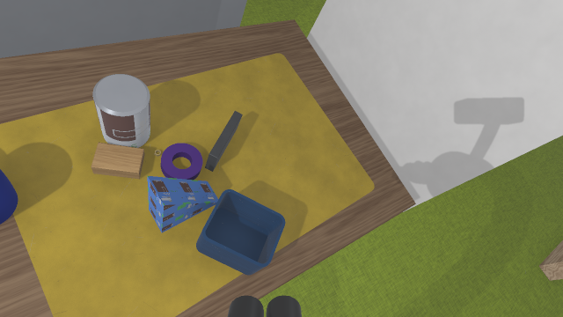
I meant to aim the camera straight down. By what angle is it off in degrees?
33 deg.
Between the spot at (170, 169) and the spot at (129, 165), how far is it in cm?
6.0 centimetres.
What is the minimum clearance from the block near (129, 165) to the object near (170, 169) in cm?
2.7 centimetres.
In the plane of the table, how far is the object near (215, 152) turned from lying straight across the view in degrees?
69 deg.
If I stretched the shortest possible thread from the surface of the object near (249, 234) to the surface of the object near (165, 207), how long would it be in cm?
0.5 centimetres.
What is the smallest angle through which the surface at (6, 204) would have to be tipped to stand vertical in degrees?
4 deg.
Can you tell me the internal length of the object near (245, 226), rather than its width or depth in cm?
9.7 centimetres.
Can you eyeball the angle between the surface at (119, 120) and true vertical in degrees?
1 deg.
